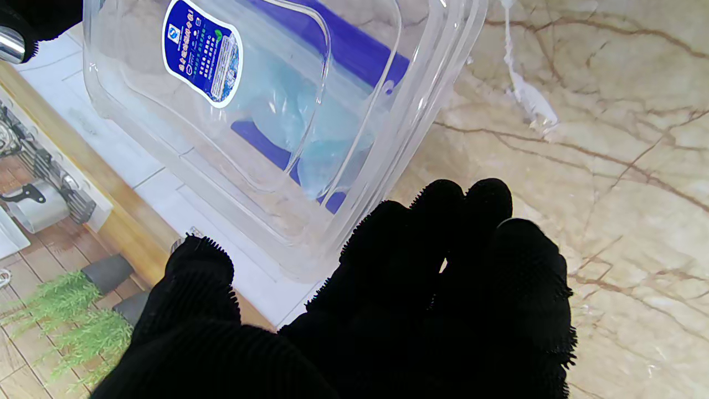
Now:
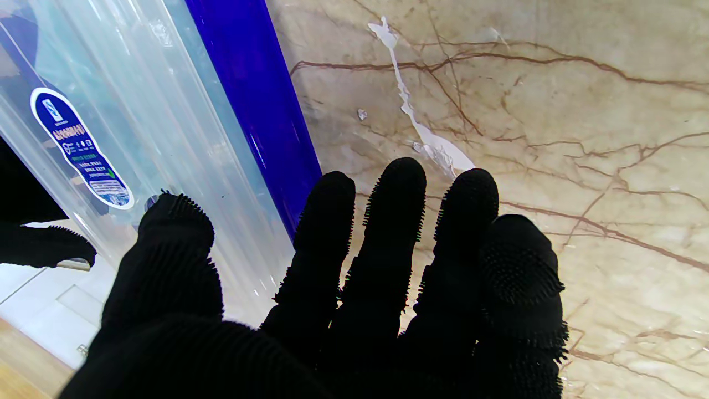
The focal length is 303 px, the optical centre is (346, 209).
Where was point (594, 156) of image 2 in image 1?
[652, 114]
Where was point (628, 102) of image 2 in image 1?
[688, 72]
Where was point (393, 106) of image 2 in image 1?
[497, 56]
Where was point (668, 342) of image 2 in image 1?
[681, 282]
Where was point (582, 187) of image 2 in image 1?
[637, 138]
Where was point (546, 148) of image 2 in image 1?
[614, 103]
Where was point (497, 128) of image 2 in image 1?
[578, 82]
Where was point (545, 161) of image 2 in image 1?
[611, 114]
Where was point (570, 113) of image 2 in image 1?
[640, 76]
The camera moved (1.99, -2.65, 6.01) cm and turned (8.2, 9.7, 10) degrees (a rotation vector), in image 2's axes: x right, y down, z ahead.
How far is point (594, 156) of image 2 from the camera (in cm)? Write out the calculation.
Match in image 1: (652, 114)
Lens distortion: small
Without the rotation = (652, 114) rotated by (-8.2, -9.7, -10) degrees = (540, 130)
Disparity in x = 540 - 594 = -54 px
Pixels from centre = 540 - 346 = 194 px
Depth = (focal length · move right - pixels from centre · move ahead) / disparity = (303 · 1.99 - 194 · 6.01) / (-54) = (602.97 - 1165.94) / (-54) = -562.97 / (-54) = 10.4 cm
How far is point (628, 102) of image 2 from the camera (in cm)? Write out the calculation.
Match in image 1: (688, 72)
Lens distortion: too large to triangulate
Depth by eye ≈ 9.9 cm
